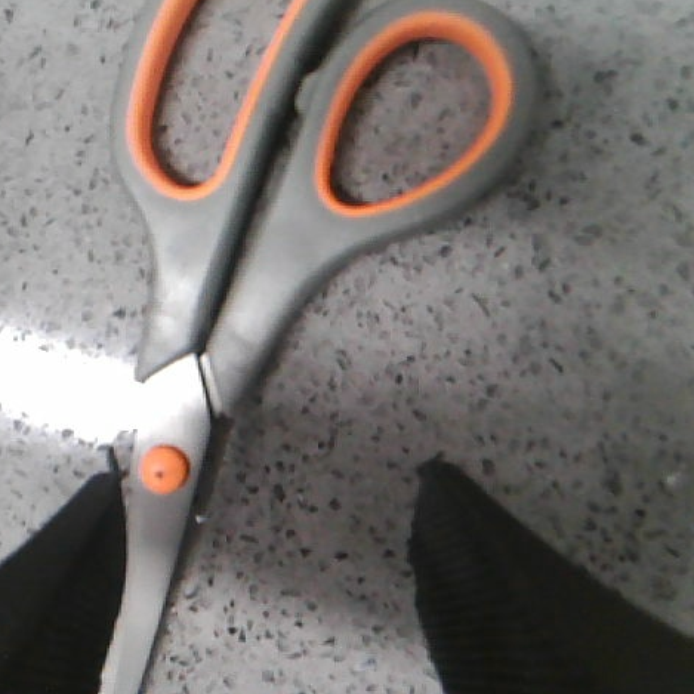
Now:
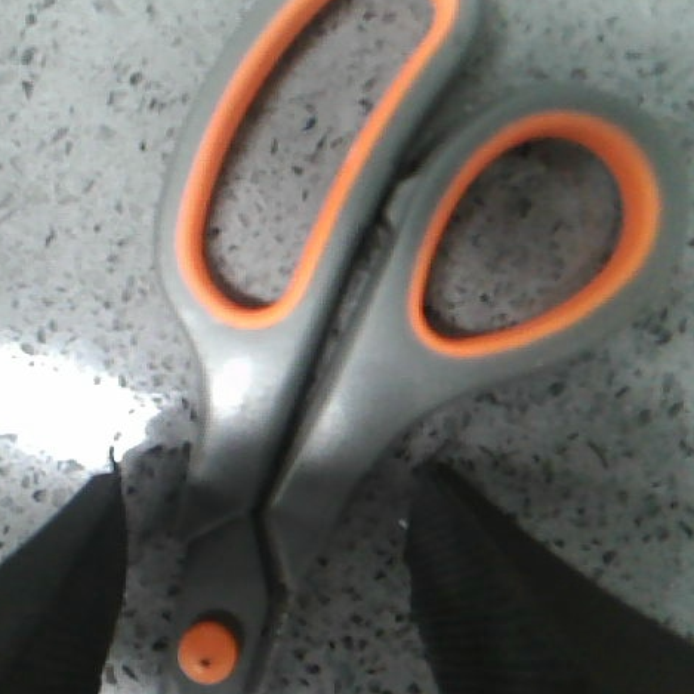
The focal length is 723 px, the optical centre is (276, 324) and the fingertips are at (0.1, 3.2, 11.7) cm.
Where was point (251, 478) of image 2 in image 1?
[193, 326]
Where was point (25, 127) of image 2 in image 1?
[8, 47]
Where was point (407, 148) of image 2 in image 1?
[316, 51]
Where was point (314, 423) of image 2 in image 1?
[243, 279]
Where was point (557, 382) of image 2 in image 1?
[446, 245]
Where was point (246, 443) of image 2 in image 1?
[188, 296]
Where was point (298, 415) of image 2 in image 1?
[230, 273]
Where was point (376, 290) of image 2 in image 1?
[290, 164]
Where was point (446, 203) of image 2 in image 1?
[344, 89]
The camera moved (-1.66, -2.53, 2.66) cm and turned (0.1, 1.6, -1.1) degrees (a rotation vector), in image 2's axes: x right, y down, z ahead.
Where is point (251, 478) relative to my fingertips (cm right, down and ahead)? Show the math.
Match in image 1: (193, 326)
Lens distortion: small
Without the rotation = (193, 326) rotated by (-0.1, -1.6, 1.1) degrees = (172, 325)
Shift in y = 325 − 478 = -153 px
Pixels from centre = 325 − 324 = 1 px
Depth = (focal length × move down − pixels from centre × move ahead) ÷ shift = (723 × (-2.53) − 1 × 2.66) ÷ (-153) = (-1829.19 − 2.66) ÷ (-153) = -1831.85 ÷ (-153) = 12.0 cm
Right of the camera = (x − centre x) × depth ÷ focal length = (251 − 276) × 12.0 ÷ 723 = -0.4 cm
Down from the camera = (y − centre y) × depth ÷ focal length = (478 − 324) × 12.0 ÷ 723 = 2.6 cm
From the fingertips = (right, down, depth) − fingertips = (-0.4, 2.6, 12.0) − (0.1, 3.2, 11.7) = (-0.5, -0.6, 0.3) cm
Would the fingertips close on that exact spot? yes
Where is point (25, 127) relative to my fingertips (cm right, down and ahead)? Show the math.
Match in image 1: (8, 47)
Lens distortion: small
Without the rotation = (8, 47) rotated by (-0.1, -1.6, 1.1) degrees = (-10, 40)
Shift in y = 40 − 127 = -87 px
Pixels from centre = 40 − 324 = -284 px
Depth = (focal length × move down − pixels from centre × move ahead) ÷ shift = (723 × (-2.53) − (-284) × 2.66) ÷ (-87) = (-1829.19 − (-755.44)) ÷ (-87) = -1073.75 ÷ (-87) = 12.3 cm
Right of the camera = (x − centre x) × depth ÷ focal length = (25 − 276) × 12.3 ÷ 723 = -4.3 cm
Down from the camera = (y − centre y) × depth ÷ focal length = (127 − 324) × 12.3 ÷ 723 = -3.4 cm
From the fingertips = (right, down, depth) − fingertips = (-4.3, -3.4, 12.3) − (0.1, 3.2, 11.7) = (-4.4, -6.6, 0.6) cm
Would the fingertips close on that exact spot? no
